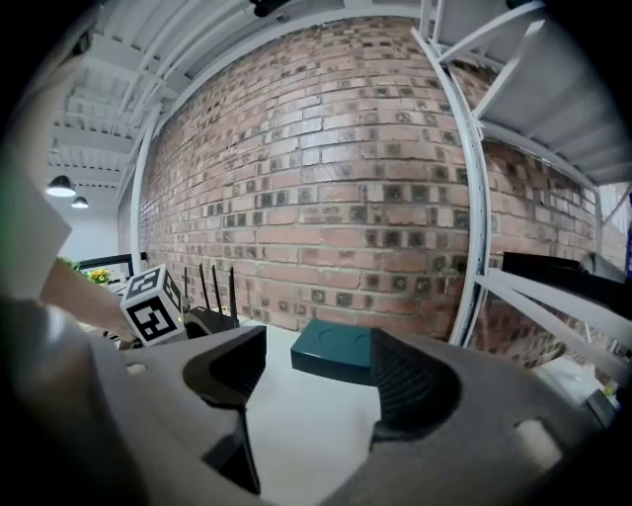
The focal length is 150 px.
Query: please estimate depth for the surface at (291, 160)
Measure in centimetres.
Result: 43.3 cm.
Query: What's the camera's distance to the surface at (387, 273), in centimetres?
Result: 38.1 cm.
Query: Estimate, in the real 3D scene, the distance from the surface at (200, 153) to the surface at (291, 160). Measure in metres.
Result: 0.606 m.
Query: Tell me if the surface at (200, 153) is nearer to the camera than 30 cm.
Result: No.
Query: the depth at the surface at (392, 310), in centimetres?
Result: 38.4 cm.
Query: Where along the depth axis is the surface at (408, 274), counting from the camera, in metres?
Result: 0.363 m.
